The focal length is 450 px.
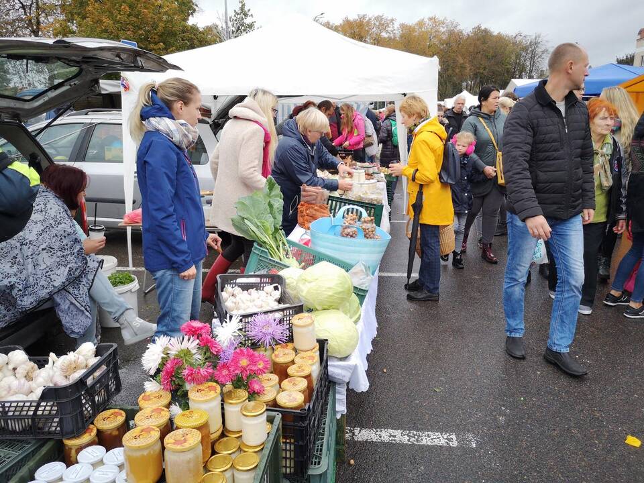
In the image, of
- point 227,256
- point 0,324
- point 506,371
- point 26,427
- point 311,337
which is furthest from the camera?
point 227,256

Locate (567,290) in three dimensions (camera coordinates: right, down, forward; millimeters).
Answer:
(1793, 356, 3295)

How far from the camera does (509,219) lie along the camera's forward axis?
3.50 m

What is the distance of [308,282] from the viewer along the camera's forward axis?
2.49m

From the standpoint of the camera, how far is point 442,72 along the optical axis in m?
48.4

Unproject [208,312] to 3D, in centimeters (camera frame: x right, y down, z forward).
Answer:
(-115, 72, 457)

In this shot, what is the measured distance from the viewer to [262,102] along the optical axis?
13.9 ft

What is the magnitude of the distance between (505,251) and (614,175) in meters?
2.39

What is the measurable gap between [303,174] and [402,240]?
3518 millimetres

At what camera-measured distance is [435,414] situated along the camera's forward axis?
9.95 feet

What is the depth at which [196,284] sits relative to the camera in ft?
10.1

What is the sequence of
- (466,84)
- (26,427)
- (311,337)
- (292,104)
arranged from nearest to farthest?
1. (26,427)
2. (311,337)
3. (292,104)
4. (466,84)

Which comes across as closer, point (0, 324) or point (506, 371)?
point (0, 324)

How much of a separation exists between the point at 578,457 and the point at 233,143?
326 centimetres

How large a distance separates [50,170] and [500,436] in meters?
3.47

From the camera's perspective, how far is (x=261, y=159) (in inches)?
150

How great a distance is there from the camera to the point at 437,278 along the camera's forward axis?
4.84 metres

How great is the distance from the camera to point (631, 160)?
4258 millimetres

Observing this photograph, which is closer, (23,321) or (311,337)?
(311,337)

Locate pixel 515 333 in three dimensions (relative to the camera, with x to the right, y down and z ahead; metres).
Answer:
(1.61, 0.76, 3.76)

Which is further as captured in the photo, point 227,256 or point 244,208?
point 227,256

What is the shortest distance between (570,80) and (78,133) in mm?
6352

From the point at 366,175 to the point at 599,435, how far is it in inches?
177
